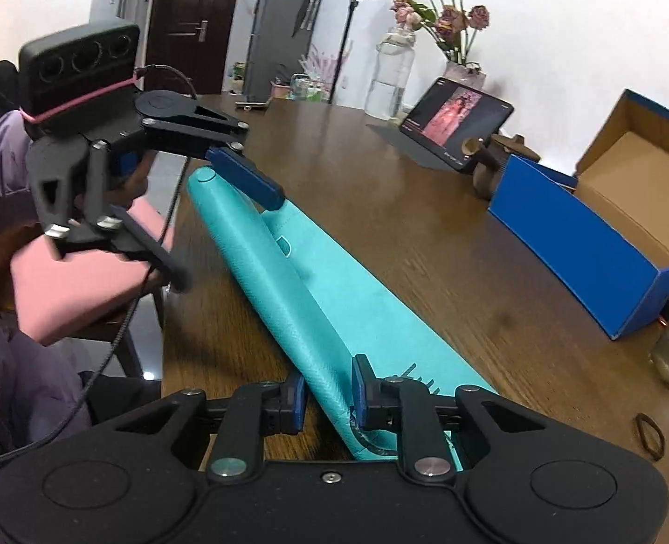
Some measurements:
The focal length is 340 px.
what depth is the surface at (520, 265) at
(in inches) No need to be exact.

~16 in

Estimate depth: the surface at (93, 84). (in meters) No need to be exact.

~0.17 m

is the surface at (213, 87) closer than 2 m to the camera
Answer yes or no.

no

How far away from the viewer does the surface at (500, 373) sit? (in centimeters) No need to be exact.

~24 cm

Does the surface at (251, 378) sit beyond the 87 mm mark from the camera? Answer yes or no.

yes

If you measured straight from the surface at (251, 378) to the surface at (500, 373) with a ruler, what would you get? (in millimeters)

~187 mm

